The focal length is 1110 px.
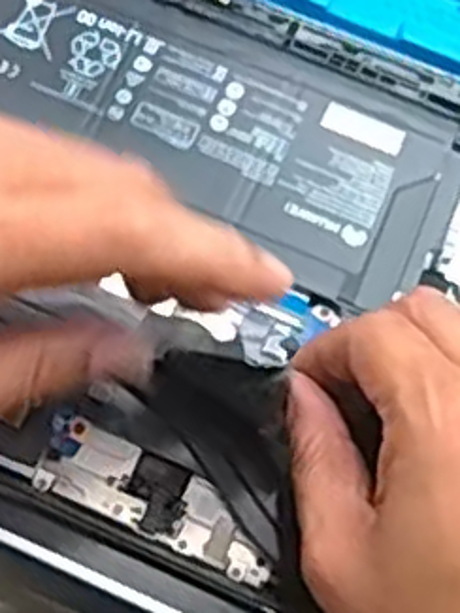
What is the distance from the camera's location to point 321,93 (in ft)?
1.402

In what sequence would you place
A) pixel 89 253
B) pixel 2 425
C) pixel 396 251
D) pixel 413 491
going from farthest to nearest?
pixel 396 251, pixel 2 425, pixel 413 491, pixel 89 253

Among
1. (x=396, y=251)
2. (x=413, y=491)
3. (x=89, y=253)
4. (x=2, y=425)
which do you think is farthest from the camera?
(x=396, y=251)

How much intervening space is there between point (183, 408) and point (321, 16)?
0.563 feet

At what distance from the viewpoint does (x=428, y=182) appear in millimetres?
421

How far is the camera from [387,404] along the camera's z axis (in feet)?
1.032

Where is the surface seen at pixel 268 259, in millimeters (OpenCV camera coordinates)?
(10, -13, 295)

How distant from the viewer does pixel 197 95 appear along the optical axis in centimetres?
42.0

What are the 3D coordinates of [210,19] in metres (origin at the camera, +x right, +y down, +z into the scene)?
(-0.008, -0.113, 0.435)

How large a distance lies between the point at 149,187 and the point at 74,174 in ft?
0.072

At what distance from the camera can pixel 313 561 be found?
12.42 inches

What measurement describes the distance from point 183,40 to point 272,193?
73 mm

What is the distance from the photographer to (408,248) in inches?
16.16

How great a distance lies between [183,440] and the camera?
1.239 feet

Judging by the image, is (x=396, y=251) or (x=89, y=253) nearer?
(x=89, y=253)

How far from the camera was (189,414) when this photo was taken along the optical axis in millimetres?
380

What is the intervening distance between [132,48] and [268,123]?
0.061 metres

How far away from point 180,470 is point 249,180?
111 millimetres

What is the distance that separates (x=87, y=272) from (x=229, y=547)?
0.443 feet

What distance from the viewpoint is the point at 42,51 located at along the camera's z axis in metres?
0.419

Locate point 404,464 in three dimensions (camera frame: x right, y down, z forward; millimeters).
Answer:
(46, 42, 300)

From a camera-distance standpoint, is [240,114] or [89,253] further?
[240,114]

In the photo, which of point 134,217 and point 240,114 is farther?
point 240,114
